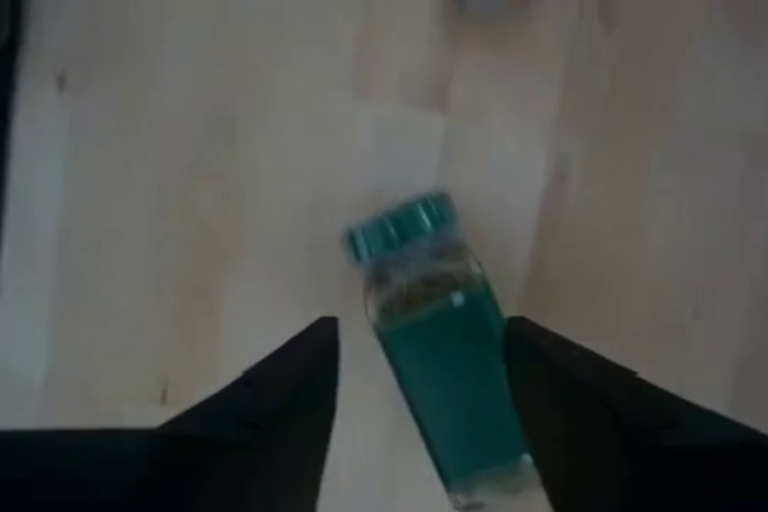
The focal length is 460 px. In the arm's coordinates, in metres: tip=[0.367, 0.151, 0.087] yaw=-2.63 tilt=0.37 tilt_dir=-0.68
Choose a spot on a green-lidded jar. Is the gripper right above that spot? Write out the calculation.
Green-lidded jar: at (435, 315)
Going straight down, the gripper lands at: (427, 317)
Gap right in the picture ≈ 0.002 m
Gap up in the picture ≈ 0.001 m
Picture right, in the arm's axes = (cos(yaw), sin(yaw)) = (cos(-2.63), sin(-2.63)) = (-0.872, -0.490)
Picture up, in the arm's axes = (-sin(yaw), cos(yaw)) = (0.490, -0.872)
Move = gap right × picture right + gap up × picture up = 0.002 × (-0.872, -0.490) + 0.001 × (0.490, -0.872) = (-0.001, -0.002) m
New position = tip + move = (0.367, 0.151) + (-0.001, -0.002) = (0.366, 0.149) m
Distance to move = √((-0.001)² + (-0.002)²) = 0.002 m
Lined up (within 0.02 m)? 0.002 < 0.02, so yes
